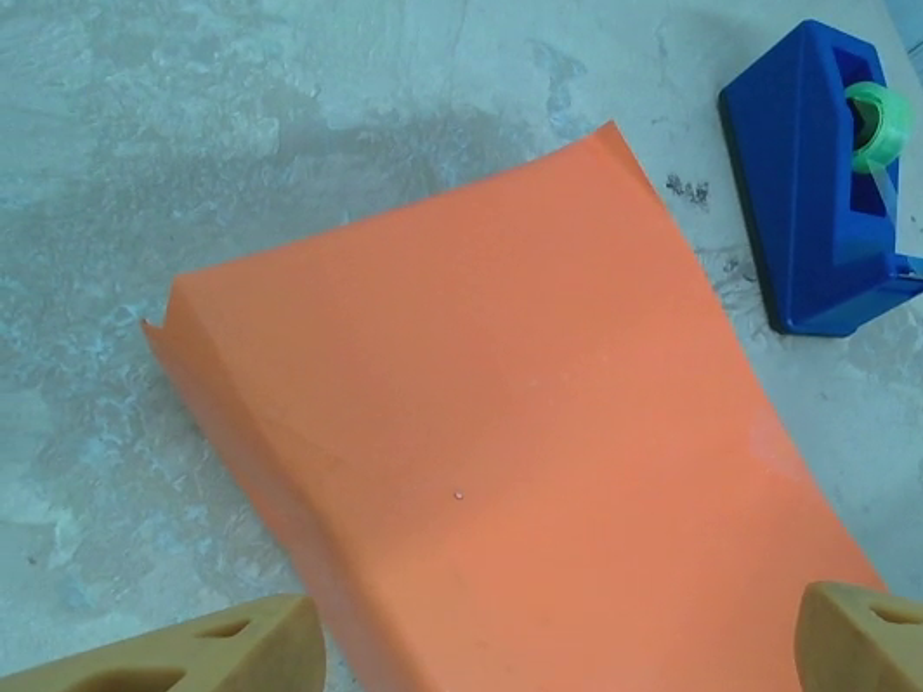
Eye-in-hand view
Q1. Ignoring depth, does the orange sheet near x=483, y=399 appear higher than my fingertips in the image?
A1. yes

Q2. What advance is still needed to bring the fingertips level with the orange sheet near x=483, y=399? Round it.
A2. approximately 9 cm

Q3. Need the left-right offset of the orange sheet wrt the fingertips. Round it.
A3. 2 cm left

